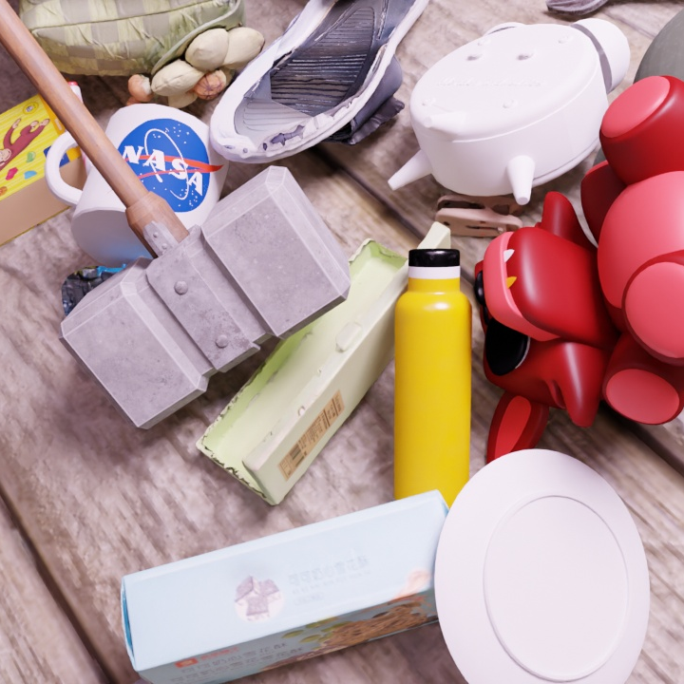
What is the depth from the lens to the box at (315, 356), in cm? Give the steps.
Edge pixels: (406, 258), (230, 473)
Real size across the line of sight ~ 17.3 cm
Size in the image = sqrt((406 - 230)**2 + (473 - 258)**2) = 278 px
Focal length ~ 870 px
Distance from the camera = focal length * real size / size in the image = 870 * 17.3 / 278 = 54.1 cm
